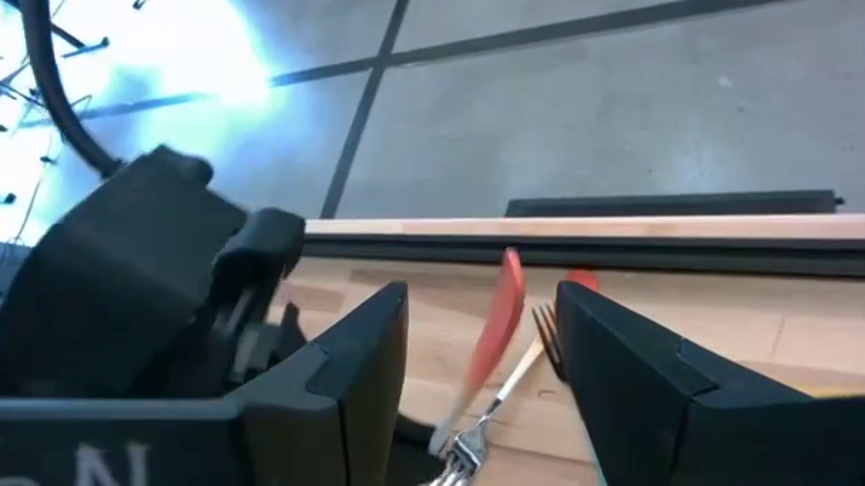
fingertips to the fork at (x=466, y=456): 258 millimetres
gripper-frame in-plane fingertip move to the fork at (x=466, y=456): right: 1 millimetre / down: 208 millimetres
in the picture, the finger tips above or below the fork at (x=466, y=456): above
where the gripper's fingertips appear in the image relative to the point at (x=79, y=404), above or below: above
